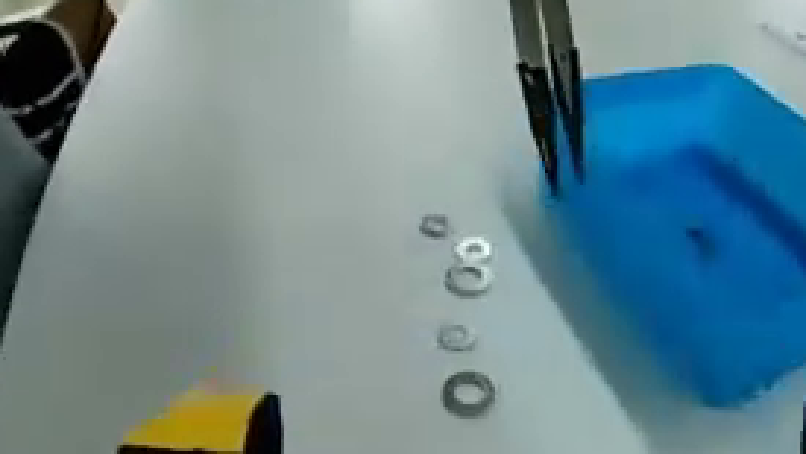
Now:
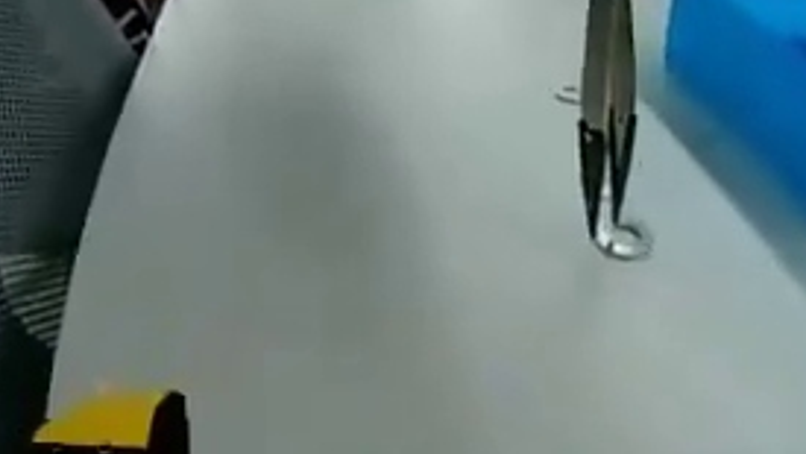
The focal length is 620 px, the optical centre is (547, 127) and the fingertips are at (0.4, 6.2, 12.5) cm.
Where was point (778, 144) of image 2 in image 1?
[646, 290]
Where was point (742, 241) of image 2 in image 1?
[599, 398]
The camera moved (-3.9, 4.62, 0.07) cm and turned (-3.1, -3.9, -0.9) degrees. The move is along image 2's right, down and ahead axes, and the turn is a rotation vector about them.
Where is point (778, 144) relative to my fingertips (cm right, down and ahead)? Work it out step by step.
Same point in image 1: (646, 290)
Lens distortion: small
Corrected for the turn = (646, 290) rotated by (3.1, 3.9, 0.9) degrees = (686, 258)
Shift in y = 258 - 144 = 114 px
Pixels from centre = 258 - 127 = 131 px
Depth = (focal length · move down - pixels from centre · move ahead) / shift = (620 · 4.62 - 131 · 0.07) / 114 = (2864.4 - 9.17) / 114 = 2855.23 / 114 = 25.0 cm
Right of the camera ≈ 9.8 cm
Down from the camera ≈ 0.8 cm
Offset = (right, down, depth) - fingertips = (9.8, 0.8, 25.0) - (0.4, 6.2, 12.5) = (9.4, -5.4, 12.5) cm
Would closing now pinch that exact spot? no
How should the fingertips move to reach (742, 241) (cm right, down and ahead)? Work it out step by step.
Same point in image 1: (599, 398)
Lens distortion: too large to triangulate
Depth ≈ 21.1 cm
Right of the camera ≈ 7.0 cm
Down from the camera ≈ 4.1 cm
Offset = (right, down, depth) - fingertips = (7.0, 4.1, 21.1) - (0.4, 6.2, 12.5) = (6.6, -2.1, 8.6) cm
Would closing now pinch that exact spot? no
